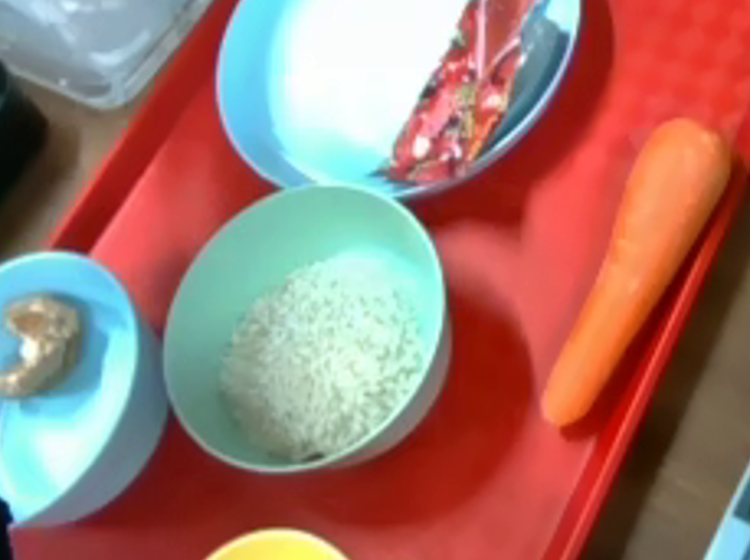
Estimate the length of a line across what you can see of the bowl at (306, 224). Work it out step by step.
Real span ≈ 11.5 cm
Opposite edges: (168, 330), (447, 330)
Apparent span = 447 - 168 = 279 px
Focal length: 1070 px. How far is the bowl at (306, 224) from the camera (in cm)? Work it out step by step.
Distance from the camera = focal length · real span / apparent span = 1070 · 11.5 / 279 = 44.1 cm
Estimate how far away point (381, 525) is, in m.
0.41
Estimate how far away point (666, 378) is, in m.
0.41
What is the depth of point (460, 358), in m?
0.44
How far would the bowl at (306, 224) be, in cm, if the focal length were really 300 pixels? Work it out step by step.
Distance from the camera = focal length · real span / apparent span = 300 · 11.5 / 279 = 12.4 cm
